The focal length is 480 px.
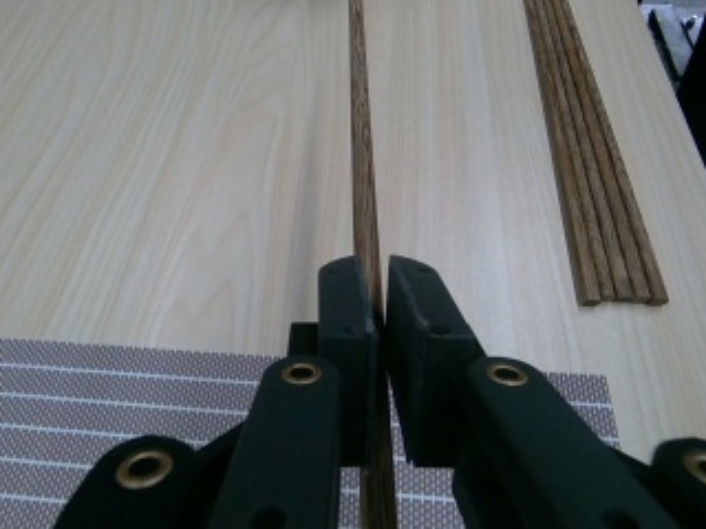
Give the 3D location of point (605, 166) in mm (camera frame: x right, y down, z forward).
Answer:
(128, -50, 248)

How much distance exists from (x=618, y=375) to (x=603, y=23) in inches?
9.47

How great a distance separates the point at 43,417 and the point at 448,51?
0.979 feet

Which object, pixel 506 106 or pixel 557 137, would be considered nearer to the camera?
pixel 557 137

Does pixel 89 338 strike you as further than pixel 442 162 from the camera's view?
No

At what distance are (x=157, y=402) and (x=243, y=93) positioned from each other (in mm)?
191

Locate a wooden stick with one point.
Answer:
(360, 133)

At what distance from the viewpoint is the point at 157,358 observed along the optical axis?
0.677ft

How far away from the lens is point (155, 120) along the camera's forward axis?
28.5 centimetres

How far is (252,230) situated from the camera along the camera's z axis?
0.788ft

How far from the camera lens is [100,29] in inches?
13.30

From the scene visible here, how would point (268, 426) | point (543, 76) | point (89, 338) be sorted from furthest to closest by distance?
point (543, 76) > point (89, 338) > point (268, 426)

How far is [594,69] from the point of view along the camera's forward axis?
29.4 cm

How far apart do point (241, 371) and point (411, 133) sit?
160mm

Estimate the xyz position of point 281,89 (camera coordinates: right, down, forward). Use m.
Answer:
(-0.045, -0.108, 0.294)

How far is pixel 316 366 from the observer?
0.073 m

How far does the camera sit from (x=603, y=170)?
0.808 feet

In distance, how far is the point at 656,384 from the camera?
0.195 m
